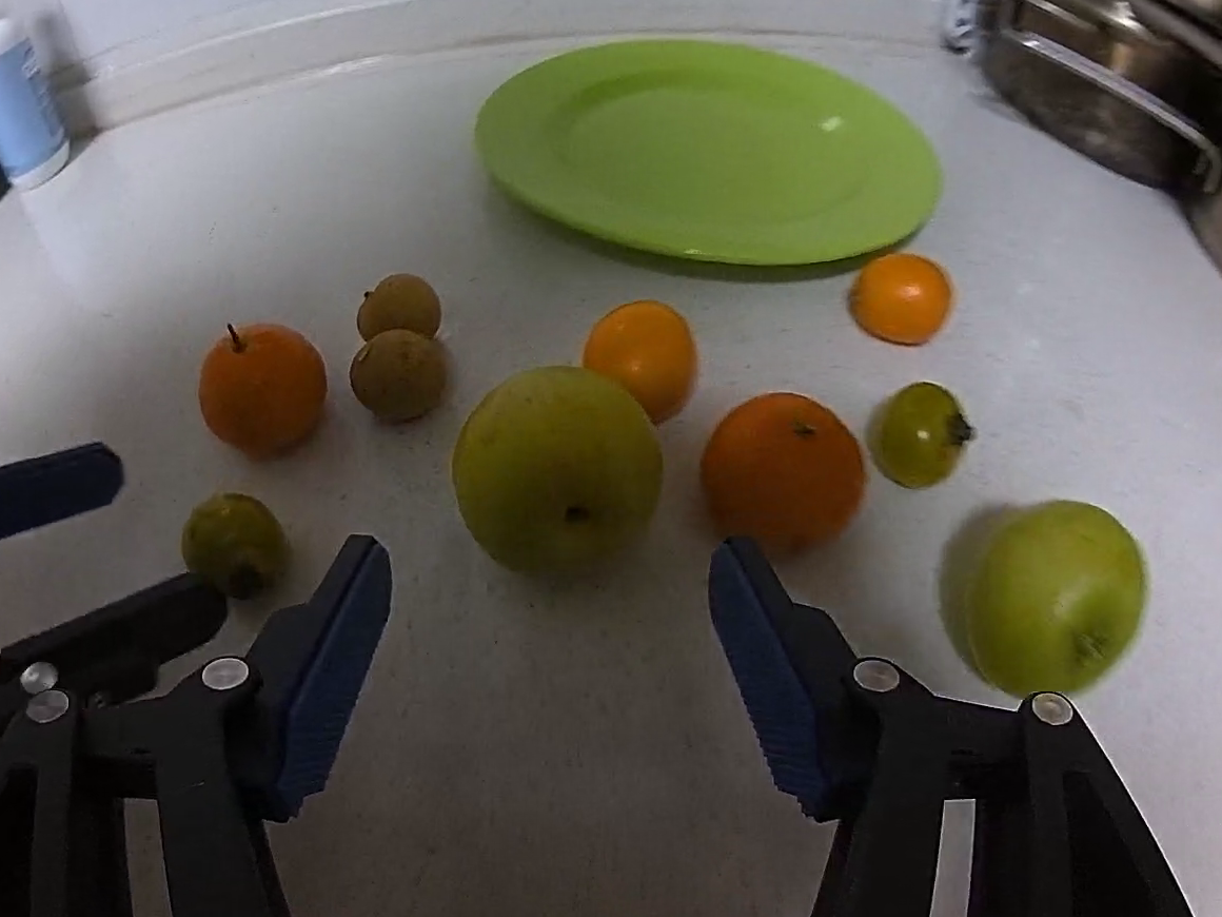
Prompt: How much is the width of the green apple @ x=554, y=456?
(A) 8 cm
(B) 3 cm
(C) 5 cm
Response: C

